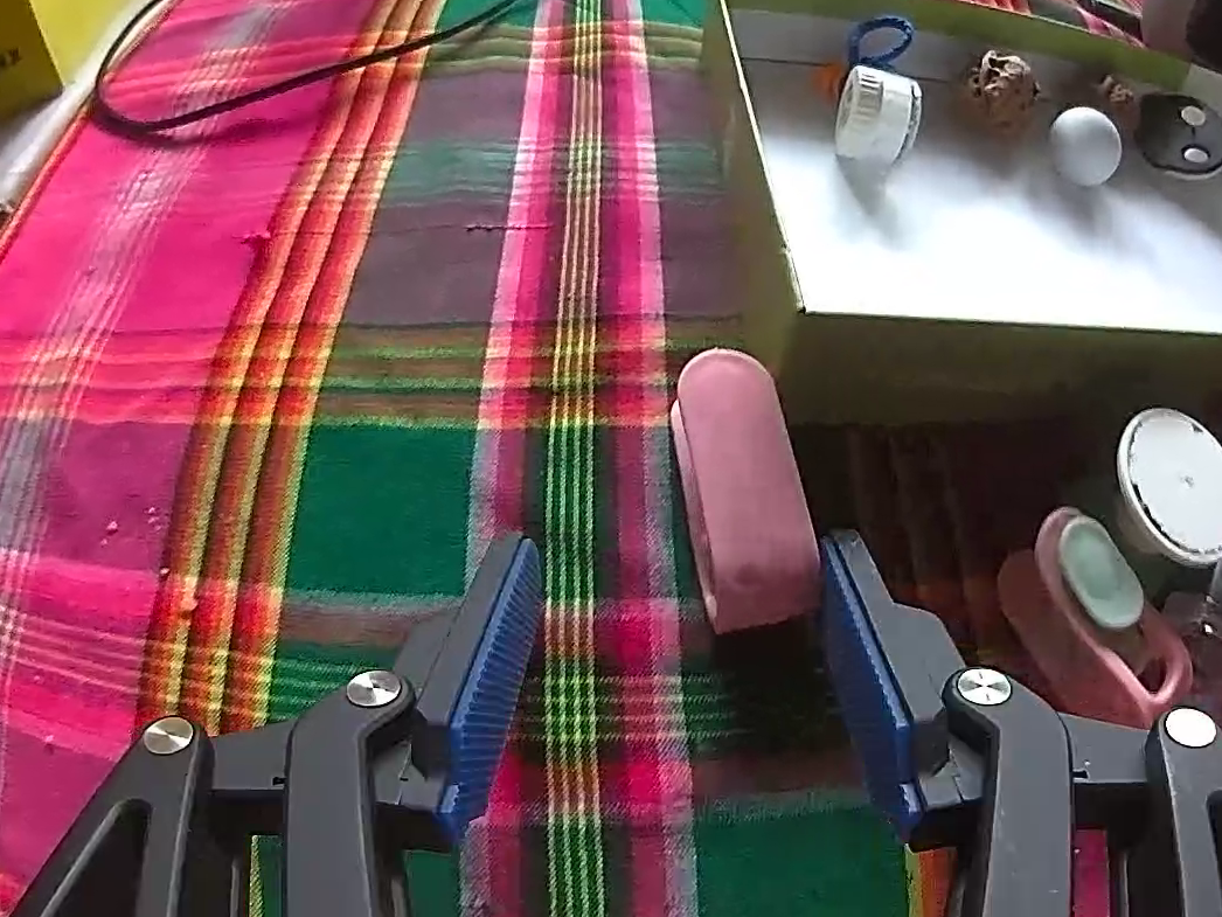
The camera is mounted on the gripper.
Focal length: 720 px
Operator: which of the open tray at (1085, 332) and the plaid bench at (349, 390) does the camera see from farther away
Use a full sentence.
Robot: Of the two, the open tray at (1085, 332) and the plaid bench at (349, 390), the farther is the plaid bench.
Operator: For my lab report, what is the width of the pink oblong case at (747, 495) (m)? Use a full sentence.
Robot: The pink oblong case at (747, 495) is roughly 0.019 meters across.
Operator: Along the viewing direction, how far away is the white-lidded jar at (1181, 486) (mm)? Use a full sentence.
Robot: In this image, the depth of the white-lidded jar at (1181, 486) is roughly 112 millimeters.
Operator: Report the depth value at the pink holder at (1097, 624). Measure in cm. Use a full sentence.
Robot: Looking through the camera, the pink holder at (1097, 624) is about 10.7 centimeters away.
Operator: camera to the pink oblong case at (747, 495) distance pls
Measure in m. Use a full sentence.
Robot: The z-distance from the camera to the pink oblong case at (747, 495) is 0.116 meters.
